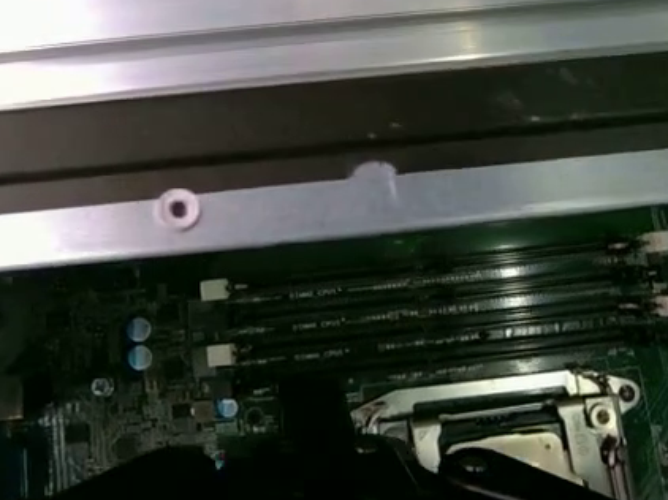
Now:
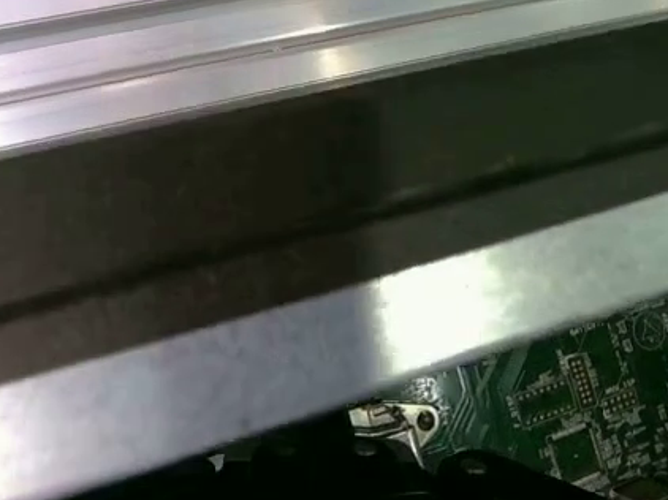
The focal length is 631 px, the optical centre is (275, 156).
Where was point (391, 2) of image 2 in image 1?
[617, 32]
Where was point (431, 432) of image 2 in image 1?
[631, 404]
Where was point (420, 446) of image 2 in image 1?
[620, 414]
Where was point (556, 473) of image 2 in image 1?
out of view
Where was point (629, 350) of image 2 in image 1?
out of view
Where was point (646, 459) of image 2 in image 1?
out of view
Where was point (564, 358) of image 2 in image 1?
out of view
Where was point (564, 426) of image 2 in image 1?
out of view
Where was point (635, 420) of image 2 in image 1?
out of view
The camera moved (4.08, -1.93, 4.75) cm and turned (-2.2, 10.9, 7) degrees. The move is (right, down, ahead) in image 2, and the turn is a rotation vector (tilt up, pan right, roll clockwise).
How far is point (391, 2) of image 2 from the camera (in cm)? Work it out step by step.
Same point in image 1: (617, 32)
Lens distortion: small
With the camera's turn undone = (617, 32) rotated by (2.2, -10.9, -7) degrees = (460, -14)
Parallax in x = 460 - 391 = 69 px
Pixels from centre = 460 - 275 = 185 px
Depth = (focal length * move right - pixels from centre * move ahead) / parallax = (631 * 4.08 - 185 * 4.75) / 69 = (2574.48 - 878.75) / 69 = 1695.73 / 69 = 24.6 cm
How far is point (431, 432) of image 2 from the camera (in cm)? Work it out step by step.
Same point in image 1: (631, 404)
Lens distortion: small
With the camera's turn undone = (631, 404) rotated by (2.2, -10.9, -7) degrees = (506, 323)
Parallax in y = 323 - 432 = -109 px
Pixels from centre = 323 - 156 = 167 px
Depth = (focal length * move down - pixels from centre * move ahead) / parallax = (631 * (-1.93) - 167 * 4.75) / (-109) = (-1217.83 - 793.25) / (-109) = -2011.08 / (-109) = 18.5 cm
